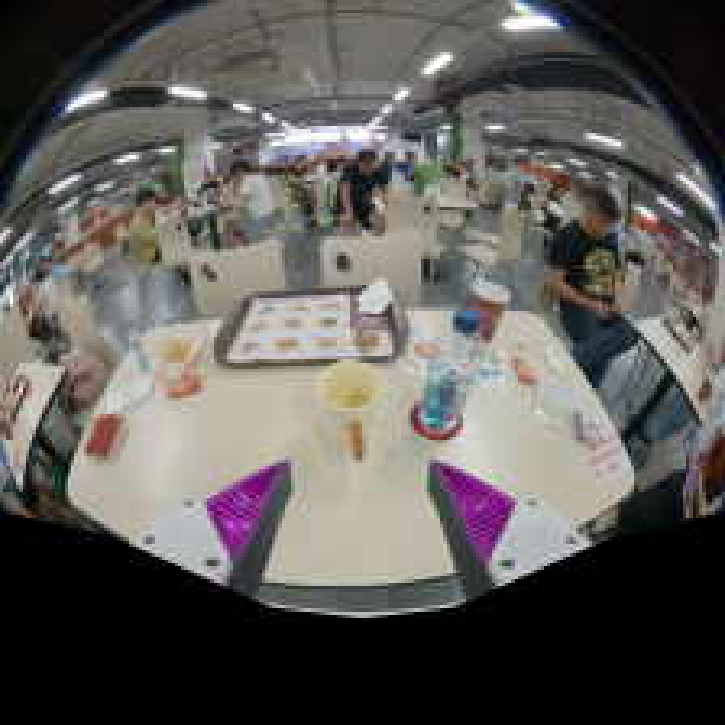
Query: If I'm looking through this camera, how far away is pixel (380, 425), in inches? Reply in plain English.
Result: Pixel (380, 425) appears at a camera distance of 17.6 inches.
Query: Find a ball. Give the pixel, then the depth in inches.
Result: The camera can't see the ball from here.
Query: At what distance from the camera does pixel (529, 364) appear, in inches? Reply in plain English.
Result: Looking through the camera, pixel (529, 364) is about 21.9 inches away.
Query: For my depth test, please say which of pixel (480, 506) and the table at (228, 454) is the farther object. Reply in plain English.
Result: Of pixel (480, 506) and the table at (228, 454), the camera is farther from the table at (228, 454).
Query: Pixel (153, 373) and the yellow cup: which is further from the camera? Reply in plain English.
Result: Of pixel (153, 373) and the yellow cup, the more remote from the camera is pixel (153, 373).
